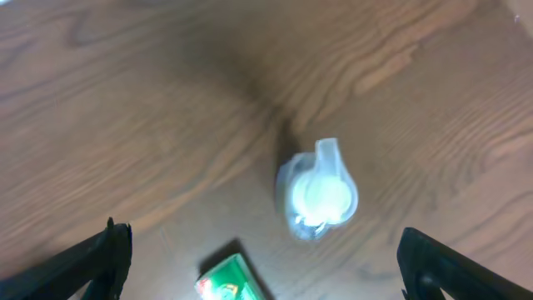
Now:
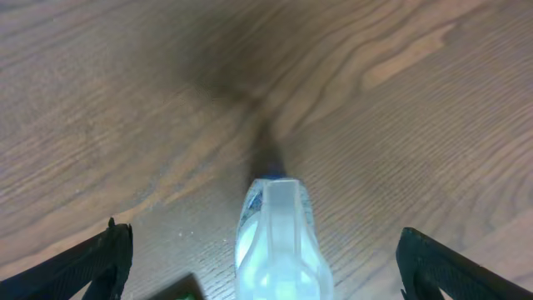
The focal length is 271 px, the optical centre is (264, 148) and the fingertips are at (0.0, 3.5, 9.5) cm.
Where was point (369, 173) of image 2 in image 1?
[365, 155]
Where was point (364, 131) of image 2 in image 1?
[359, 124]
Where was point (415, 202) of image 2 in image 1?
[400, 176]
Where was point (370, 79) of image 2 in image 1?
[359, 87]
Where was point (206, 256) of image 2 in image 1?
[248, 223]
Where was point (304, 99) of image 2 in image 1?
[313, 103]
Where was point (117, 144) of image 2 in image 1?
[174, 143]
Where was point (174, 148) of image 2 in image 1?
[218, 145]
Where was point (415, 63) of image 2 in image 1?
[392, 75]
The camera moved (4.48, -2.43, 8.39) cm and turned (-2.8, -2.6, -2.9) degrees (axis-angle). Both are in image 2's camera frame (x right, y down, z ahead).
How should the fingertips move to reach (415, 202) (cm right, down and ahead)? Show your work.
Match in image 1: (400, 176)
Lens distortion: small
Corrected for the turn = (400, 176) rotated by (2.8, 2.6, 2.9) degrees = (414, 170)
Parallax in y = 170 - 202 = -32 px
Pixels from centre = 170 - 148 = 22 px
Depth = (focal length × move down - pixels from centre × move ahead) / parallax = (271 × (-2.43) - 22 × 8.39) / (-32) = (-658.53 - 184.58) / (-32) = -843.11 / (-32) = 26.3 cm
Right of the camera ≈ 14.8 cm
Down from the camera ≈ 5.3 cm
Offset = (right, down, depth) - fingertips = (14.8, 5.3, 26.3) - (0.0, 3.5, 9.5) = (14.8, 1.8, 16.8) cm
Between the fingers? no
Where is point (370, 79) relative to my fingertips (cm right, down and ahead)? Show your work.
Match in image 1: (359, 87)
Lens distortion: small
Corrected for the turn = (359, 87) rotated by (2.8, 2.6, 2.9) degrees = (378, 77)
Parallax in x = 378 - 370 = 8 px, too small to triangulate
Depth ≈ 26.9 cm
Right of the camera = (x - centre x) × depth / focal length = (370 - 264) × 26.9 / 271 = 10.5 cm
Down from the camera = (y - centre y) × depth / focal length = (79 - 148) × 26.9 / 271 = -6.8 cm
Offset = (right, down, depth) - fingertips = (10.5, -6.8, 26.9) - (0.0, 3.5, 9.5) = (10.5, -10.3, 17.4) cm
Between the fingers? no
